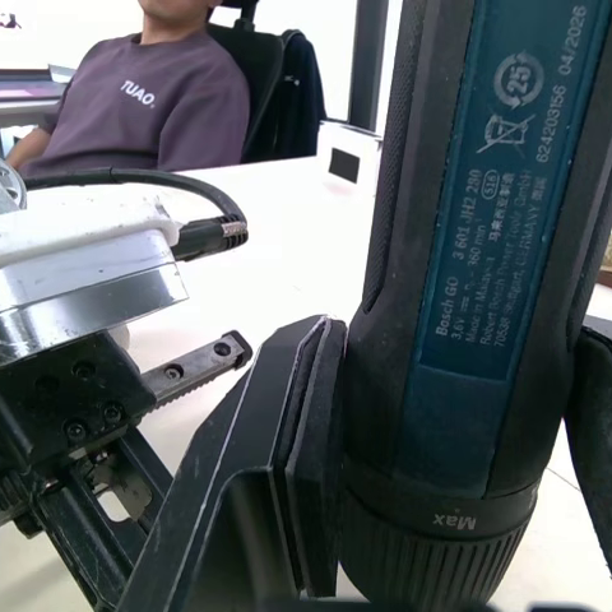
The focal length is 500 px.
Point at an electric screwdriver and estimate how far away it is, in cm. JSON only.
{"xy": [520, 96], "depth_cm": 6.1}
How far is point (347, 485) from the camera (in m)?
0.088
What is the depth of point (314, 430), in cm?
6.3
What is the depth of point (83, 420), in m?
0.123
